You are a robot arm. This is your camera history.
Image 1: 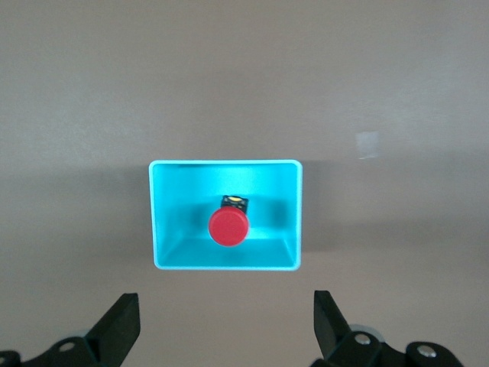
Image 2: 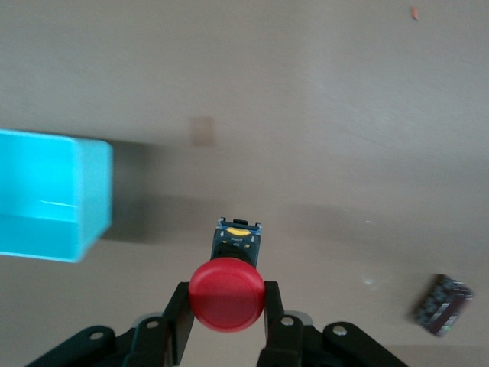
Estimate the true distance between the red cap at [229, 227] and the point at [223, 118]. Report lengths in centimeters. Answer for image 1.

13

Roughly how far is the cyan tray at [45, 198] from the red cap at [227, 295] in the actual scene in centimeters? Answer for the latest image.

27

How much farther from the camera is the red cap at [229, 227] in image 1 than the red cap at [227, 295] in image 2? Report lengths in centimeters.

13

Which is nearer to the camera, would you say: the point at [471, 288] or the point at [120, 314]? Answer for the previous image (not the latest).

point at [120, 314]

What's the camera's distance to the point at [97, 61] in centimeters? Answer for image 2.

29

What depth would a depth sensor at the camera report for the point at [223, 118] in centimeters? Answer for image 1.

34

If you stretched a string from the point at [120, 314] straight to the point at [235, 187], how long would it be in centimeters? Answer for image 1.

23

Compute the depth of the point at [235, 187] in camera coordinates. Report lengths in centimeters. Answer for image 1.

35

